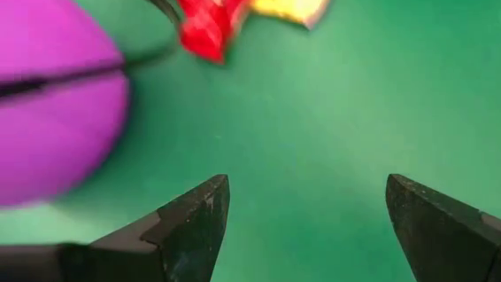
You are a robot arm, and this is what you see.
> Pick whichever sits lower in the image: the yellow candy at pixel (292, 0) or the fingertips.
the fingertips
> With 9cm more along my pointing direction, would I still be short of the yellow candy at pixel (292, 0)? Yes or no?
yes
